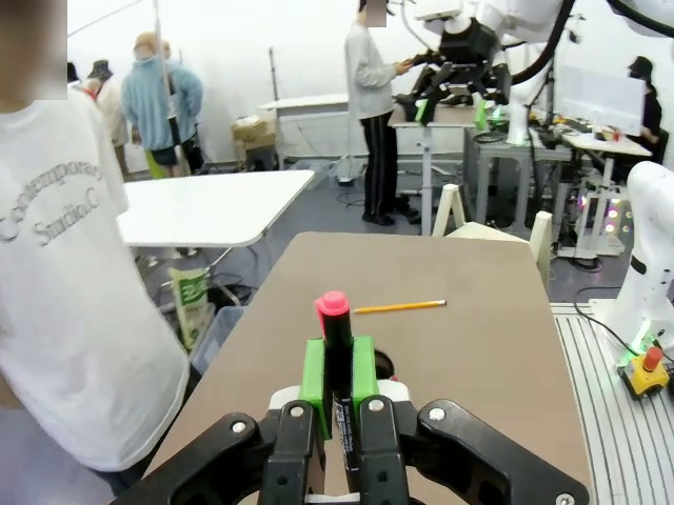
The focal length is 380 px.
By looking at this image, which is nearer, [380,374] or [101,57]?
[380,374]

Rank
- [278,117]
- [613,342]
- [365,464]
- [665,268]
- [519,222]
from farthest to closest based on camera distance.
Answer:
[278,117], [519,222], [613,342], [665,268], [365,464]

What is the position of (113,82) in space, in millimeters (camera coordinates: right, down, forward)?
(-2275, -1793, 3058)

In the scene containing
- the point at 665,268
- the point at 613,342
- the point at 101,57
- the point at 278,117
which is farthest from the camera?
the point at 101,57

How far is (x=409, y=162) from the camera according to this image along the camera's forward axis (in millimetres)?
4027

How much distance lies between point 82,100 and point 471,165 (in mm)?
2784

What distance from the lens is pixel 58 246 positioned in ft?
1.382

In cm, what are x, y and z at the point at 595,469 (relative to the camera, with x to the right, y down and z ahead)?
(43.8, 35.8, 48.0)

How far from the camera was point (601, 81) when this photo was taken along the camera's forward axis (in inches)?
68.23

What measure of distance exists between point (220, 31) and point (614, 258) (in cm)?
452.9

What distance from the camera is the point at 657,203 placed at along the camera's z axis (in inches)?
21.53

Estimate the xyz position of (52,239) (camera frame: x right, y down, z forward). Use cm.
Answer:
(-38.7, -2.9, 41.0)

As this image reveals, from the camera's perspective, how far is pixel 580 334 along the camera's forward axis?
30.06 inches

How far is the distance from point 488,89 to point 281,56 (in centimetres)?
394.6

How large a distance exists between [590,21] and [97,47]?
6.073 metres

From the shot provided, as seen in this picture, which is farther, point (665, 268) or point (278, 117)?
point (278, 117)

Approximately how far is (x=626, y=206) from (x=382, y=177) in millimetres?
1813

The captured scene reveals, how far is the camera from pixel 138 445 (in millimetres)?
566

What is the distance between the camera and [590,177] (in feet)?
7.181

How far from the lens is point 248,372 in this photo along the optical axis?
0.603 meters

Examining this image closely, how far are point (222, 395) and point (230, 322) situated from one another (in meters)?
1.504

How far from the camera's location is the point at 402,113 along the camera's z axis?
91.00 inches

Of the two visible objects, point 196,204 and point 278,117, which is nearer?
point 196,204
